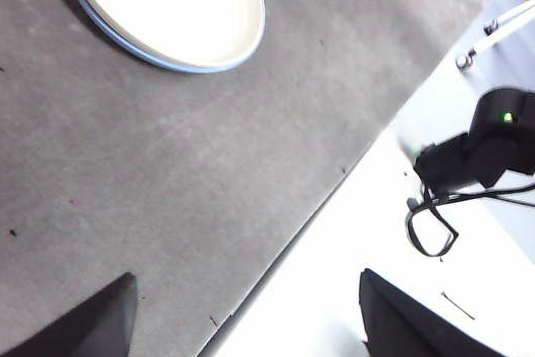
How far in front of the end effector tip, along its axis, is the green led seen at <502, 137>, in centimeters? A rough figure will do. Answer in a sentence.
The axial distance from the jaws to the green led seen at <502, 137> is 33 cm.
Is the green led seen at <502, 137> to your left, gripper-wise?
no
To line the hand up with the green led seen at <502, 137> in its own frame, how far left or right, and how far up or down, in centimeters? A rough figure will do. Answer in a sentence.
To line the gripper up with the green led seen at <502, 137> in its own frame, it should move 24 cm to the right and 5 cm down.
